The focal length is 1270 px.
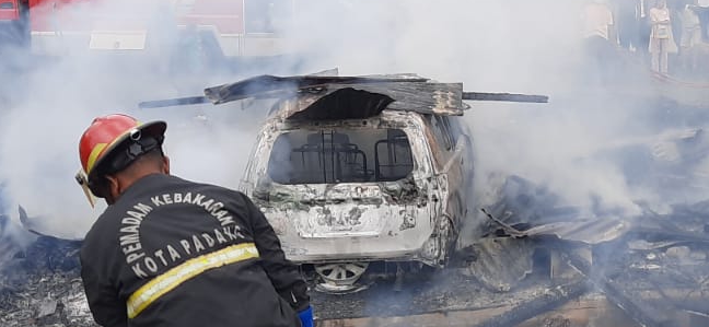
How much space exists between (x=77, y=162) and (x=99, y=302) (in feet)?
26.2

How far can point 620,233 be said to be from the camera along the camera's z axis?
8872 millimetres

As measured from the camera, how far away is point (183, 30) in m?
16.5

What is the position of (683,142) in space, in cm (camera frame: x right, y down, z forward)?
(306, -18, 1154)

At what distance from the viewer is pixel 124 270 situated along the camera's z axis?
3.51 m

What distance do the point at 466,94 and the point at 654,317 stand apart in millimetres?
2395

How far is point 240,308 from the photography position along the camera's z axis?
3.50 m

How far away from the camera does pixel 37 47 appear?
16.9m

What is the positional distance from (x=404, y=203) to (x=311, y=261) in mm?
669

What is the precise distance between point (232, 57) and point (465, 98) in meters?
6.73

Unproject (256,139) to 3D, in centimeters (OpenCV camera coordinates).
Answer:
(-62, -16, 842)

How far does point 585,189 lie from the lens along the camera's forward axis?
407 inches

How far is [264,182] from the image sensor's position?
8127 millimetres

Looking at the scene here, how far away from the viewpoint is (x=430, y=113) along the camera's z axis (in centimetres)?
846

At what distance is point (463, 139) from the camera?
9.52m

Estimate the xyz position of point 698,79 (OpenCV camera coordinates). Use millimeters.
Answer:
(5038, -1225, 18114)

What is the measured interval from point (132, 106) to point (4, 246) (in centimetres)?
250

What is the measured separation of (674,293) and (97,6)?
10785 millimetres
